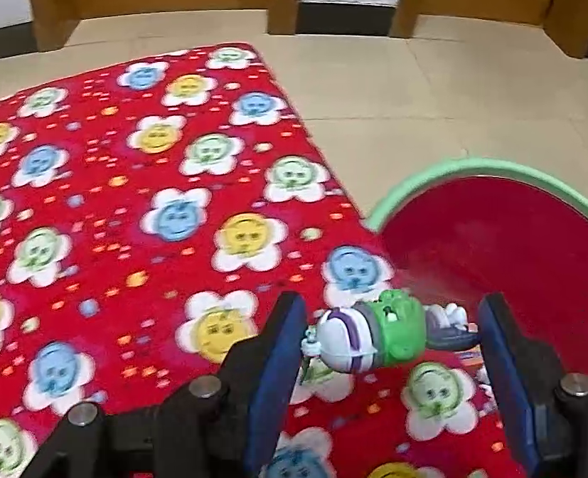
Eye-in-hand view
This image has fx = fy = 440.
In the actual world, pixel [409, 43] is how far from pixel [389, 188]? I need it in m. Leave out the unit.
0.74
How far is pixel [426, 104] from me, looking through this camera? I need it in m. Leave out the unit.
1.23
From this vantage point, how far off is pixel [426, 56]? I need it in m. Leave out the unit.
1.40
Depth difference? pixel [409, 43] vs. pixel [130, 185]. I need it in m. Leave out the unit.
1.19
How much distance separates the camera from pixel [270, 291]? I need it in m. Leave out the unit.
0.21
